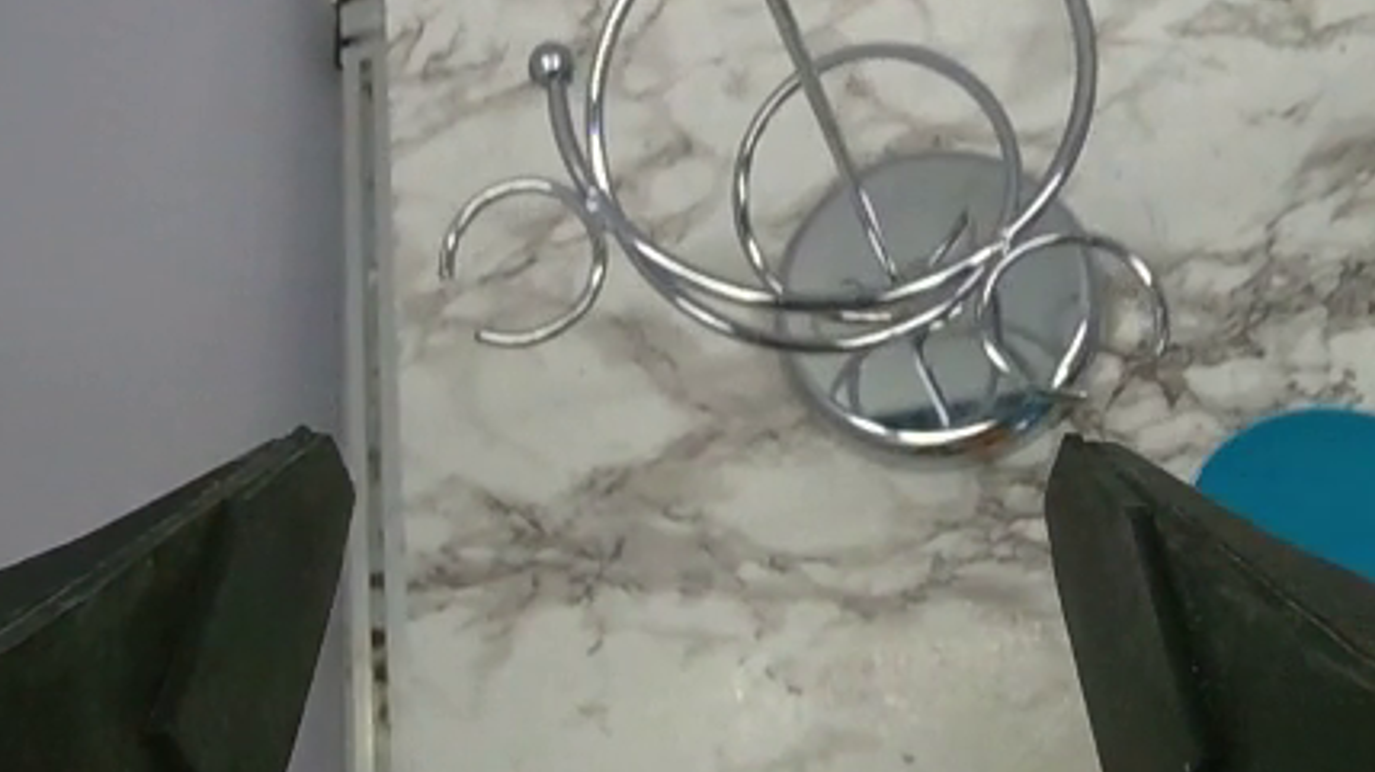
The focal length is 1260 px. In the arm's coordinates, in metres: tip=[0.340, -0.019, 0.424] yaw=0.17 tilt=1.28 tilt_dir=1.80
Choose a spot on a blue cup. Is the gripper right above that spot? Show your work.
Blue cup: pixel (1357, 488)
Where the gripper would land: (956, 727)
Error right in the picture ~ 0.134 m
Error up in the picture ~ 0.054 m
Picture right, in the arm's axes = (cos(yaw), sin(yaw)) = (cos(0.17), sin(0.17)) = (0.986, 0.169)
Picture up, in the arm's axes = (-sin(yaw), cos(yaw)) = (-0.169, 0.986)
Move = error right * picture right + error up * picture up = 0.134 * (0.986, 0.169) + 0.054 * (-0.169, 0.986) = (0.123, 0.076) m
Target = tip + move = (0.340, -0.019) + (0.123, 0.076) = (0.463, 0.057) m
Distance to move = sqrt(0.123**2 + 0.076**2) = 0.145 m
Lined up (within 0.02 m)? 0.145 >= 0.02, so no
